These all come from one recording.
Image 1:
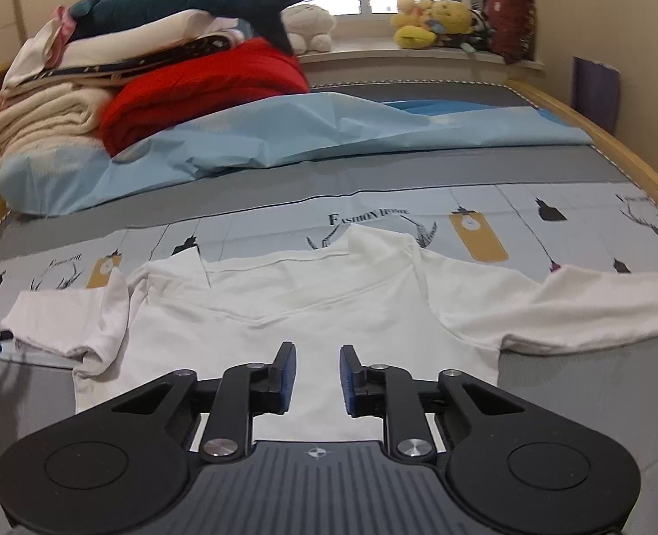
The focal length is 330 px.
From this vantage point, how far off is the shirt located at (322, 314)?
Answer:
37.3 cm
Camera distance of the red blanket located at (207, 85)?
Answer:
63.2 cm
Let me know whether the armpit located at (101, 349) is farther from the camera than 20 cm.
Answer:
yes
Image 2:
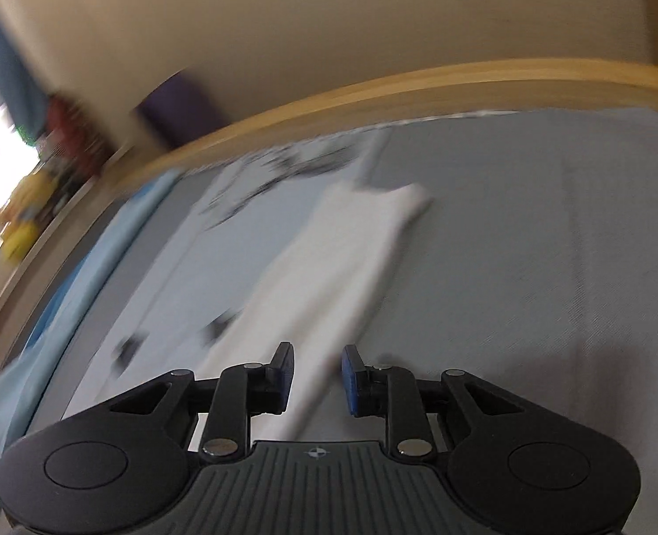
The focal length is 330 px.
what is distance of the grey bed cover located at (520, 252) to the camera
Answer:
18.6 cm
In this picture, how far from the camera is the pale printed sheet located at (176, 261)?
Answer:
41.4 cm
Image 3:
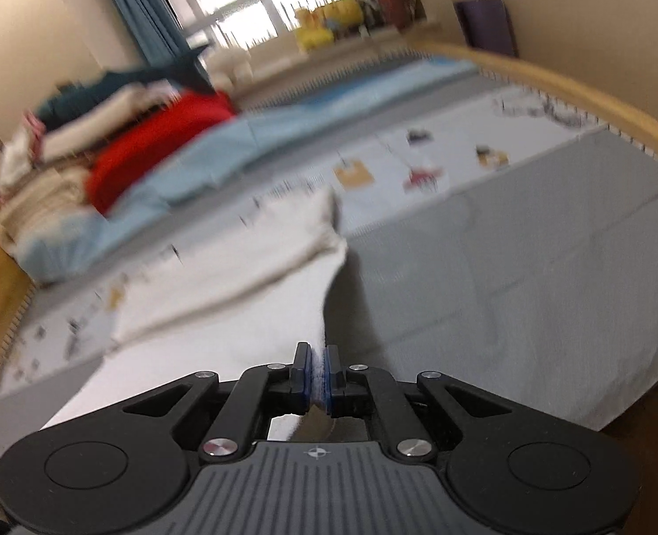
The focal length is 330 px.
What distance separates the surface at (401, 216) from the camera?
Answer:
48.4 cm
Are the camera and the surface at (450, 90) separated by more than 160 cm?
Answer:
no
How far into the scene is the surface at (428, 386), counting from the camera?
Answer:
8.3 cm
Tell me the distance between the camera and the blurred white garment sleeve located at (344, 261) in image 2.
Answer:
25.9 cm
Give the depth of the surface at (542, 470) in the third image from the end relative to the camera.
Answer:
4.3 cm
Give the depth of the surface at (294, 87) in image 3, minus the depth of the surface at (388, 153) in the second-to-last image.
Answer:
96.7 cm
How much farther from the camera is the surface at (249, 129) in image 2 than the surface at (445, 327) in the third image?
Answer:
17.5 cm
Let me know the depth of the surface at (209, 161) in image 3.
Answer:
88.0 cm
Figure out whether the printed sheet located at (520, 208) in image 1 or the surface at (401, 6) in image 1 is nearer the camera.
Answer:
the printed sheet located at (520, 208) in image 1
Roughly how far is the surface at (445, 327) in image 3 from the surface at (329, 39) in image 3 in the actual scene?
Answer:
138.0 cm
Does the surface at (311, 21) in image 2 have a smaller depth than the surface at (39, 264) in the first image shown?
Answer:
no
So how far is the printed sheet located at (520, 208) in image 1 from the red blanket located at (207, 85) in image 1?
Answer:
68.9 cm
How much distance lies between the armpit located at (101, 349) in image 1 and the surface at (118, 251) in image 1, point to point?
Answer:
24.3 cm
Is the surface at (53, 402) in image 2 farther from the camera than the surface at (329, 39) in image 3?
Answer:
no
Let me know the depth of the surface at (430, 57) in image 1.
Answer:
103.5 cm
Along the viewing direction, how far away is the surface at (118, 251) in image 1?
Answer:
52.1 cm
